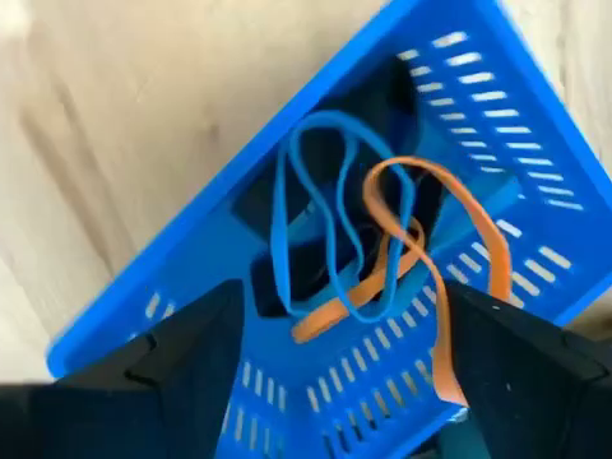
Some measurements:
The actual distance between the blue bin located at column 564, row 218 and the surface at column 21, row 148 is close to 0.197 m.
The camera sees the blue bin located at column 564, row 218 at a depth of 0.148 m.
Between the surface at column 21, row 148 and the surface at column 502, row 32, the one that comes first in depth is the surface at column 502, row 32.
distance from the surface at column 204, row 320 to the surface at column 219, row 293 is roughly 0.016 m
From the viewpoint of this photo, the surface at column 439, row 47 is 0.124 m away.
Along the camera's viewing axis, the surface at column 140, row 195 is 0.160 m out.
